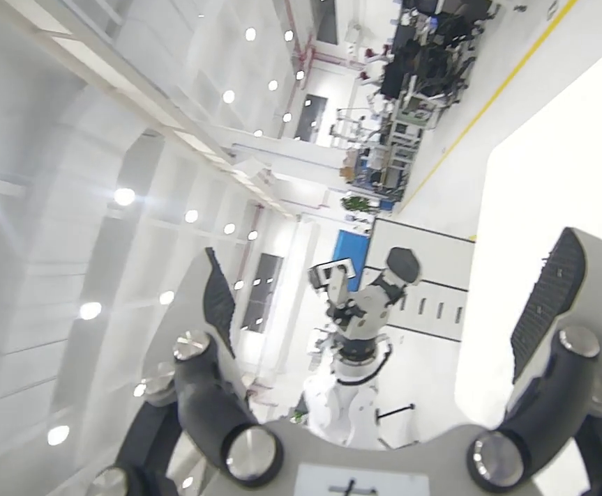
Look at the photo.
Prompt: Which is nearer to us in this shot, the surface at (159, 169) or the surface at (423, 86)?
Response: the surface at (423, 86)

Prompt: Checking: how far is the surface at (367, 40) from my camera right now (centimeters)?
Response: 683 cm

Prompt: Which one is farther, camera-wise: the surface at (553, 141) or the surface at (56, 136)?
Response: the surface at (56, 136)

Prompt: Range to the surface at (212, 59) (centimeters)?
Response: 543 cm

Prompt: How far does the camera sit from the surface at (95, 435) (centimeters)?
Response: 556 cm

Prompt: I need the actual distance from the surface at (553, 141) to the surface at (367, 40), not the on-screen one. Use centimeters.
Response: 778 cm

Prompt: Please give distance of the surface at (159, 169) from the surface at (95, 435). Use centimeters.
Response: 417 cm

